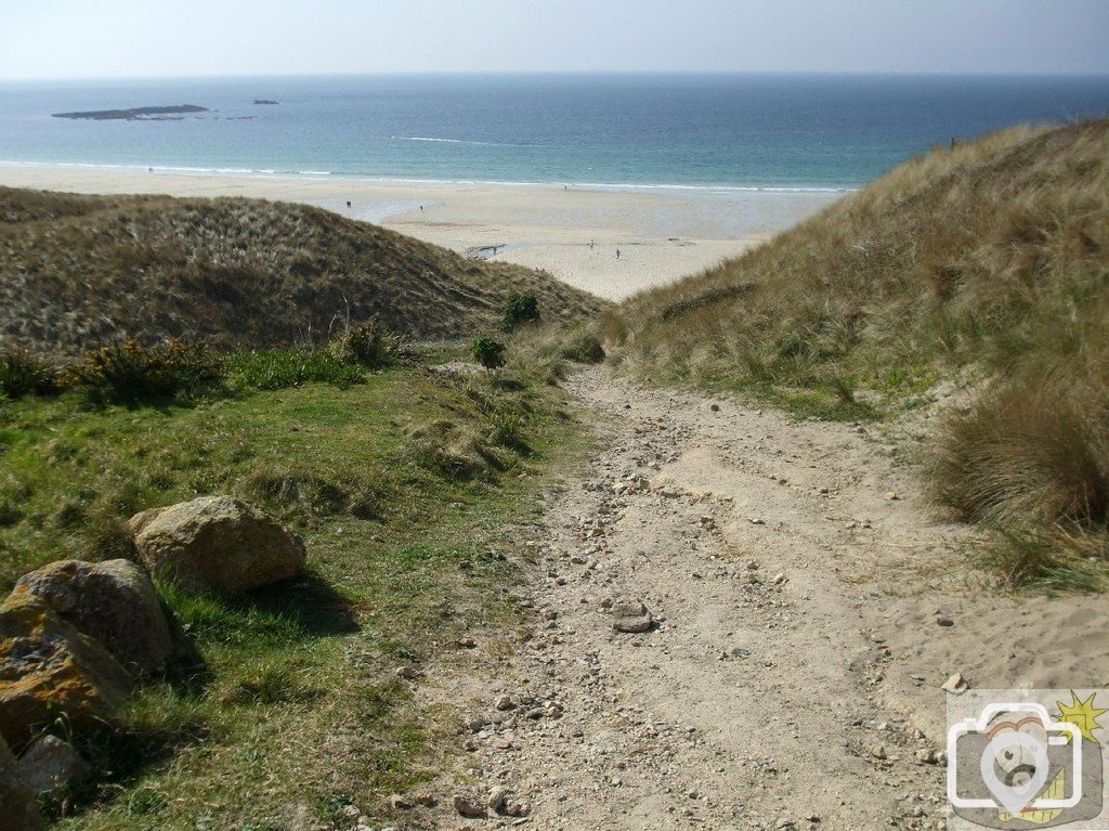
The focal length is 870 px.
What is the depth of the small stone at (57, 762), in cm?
382.2
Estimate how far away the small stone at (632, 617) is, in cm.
644.9
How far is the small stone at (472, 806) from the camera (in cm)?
423.0
